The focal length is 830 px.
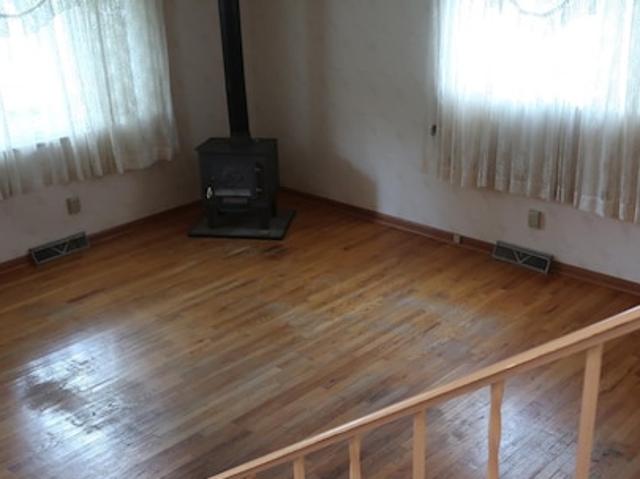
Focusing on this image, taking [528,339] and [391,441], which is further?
[528,339]

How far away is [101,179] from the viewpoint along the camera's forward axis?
6.11 metres

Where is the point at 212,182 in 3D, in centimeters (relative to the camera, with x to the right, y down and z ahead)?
(-78, -41, 613)

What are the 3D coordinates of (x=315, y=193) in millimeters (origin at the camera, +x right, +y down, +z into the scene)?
(-36, -369, 6807)

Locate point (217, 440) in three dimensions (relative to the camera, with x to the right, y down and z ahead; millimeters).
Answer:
(-468, 917, 3787)

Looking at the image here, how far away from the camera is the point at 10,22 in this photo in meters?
5.30

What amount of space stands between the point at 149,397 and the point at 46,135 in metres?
2.33

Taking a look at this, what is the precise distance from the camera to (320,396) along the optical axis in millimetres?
4099

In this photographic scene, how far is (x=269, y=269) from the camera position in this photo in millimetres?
5608

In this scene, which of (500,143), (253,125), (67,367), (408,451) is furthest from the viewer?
(253,125)

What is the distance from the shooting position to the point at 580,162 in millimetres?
4986

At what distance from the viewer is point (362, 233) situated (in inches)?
243

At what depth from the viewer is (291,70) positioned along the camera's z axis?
658 cm

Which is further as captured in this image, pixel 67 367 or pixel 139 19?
pixel 139 19

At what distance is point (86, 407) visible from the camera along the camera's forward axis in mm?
4124

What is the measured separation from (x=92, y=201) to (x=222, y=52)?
152 cm

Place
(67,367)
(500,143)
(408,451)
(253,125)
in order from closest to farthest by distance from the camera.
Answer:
(408,451) → (67,367) → (500,143) → (253,125)

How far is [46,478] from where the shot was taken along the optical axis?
3.59 m

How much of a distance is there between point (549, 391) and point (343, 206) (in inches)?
115

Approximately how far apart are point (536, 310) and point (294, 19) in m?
2.96

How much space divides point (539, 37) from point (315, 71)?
6.48ft

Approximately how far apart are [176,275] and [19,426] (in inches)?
70.3

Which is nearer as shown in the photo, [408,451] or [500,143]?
[408,451]
